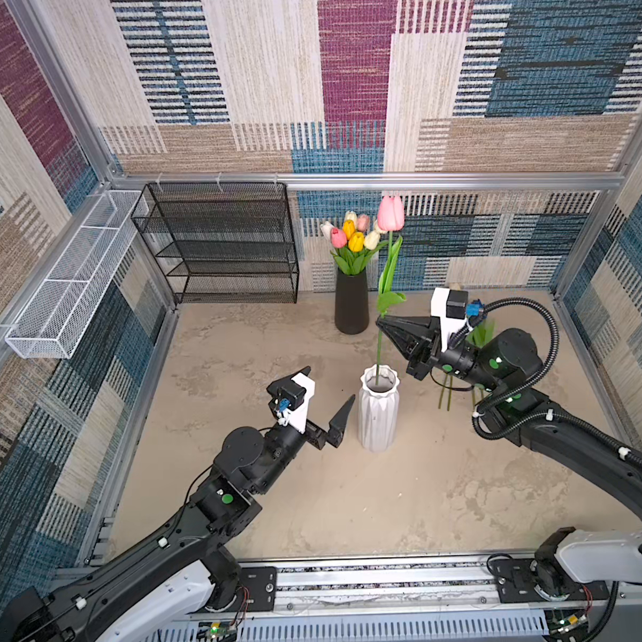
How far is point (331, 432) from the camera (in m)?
0.641
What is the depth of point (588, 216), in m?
1.088
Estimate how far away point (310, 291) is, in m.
1.269
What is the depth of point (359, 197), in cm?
103.9
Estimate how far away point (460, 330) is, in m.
0.577
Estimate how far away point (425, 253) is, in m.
1.182
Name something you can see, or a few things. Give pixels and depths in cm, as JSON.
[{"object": "black cylindrical vase", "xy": [351, 308], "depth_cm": 112.4}, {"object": "white wire mesh basket", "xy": [109, 230], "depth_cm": 89.2}, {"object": "black wire shelf rack", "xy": [215, 243], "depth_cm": 113.1}]
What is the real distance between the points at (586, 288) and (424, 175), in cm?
58.7
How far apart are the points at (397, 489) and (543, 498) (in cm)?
30.8
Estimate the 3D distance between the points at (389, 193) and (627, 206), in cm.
57.8
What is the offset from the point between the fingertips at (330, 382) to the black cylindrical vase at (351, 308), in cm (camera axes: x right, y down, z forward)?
3.7, -15.2, 42.1
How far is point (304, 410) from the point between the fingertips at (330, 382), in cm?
11.5
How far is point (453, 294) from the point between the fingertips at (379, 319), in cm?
12.8
